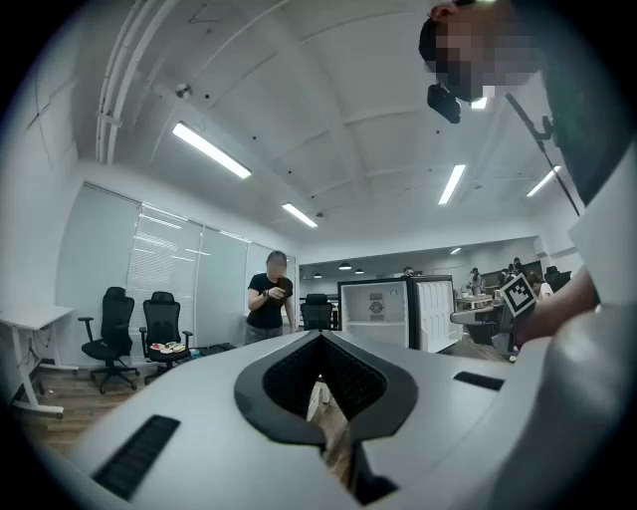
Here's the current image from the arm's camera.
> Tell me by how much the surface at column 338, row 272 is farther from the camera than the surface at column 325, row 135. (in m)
Approximately 3.77 m.
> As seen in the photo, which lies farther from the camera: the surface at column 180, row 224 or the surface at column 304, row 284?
The surface at column 304, row 284.
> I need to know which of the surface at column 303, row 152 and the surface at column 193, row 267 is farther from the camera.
The surface at column 303, row 152.
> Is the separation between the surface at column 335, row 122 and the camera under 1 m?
No.
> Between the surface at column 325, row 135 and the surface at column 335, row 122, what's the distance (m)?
Approximately 0.33 m.
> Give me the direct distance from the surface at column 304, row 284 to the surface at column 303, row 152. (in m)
Approximately 4.40 m.
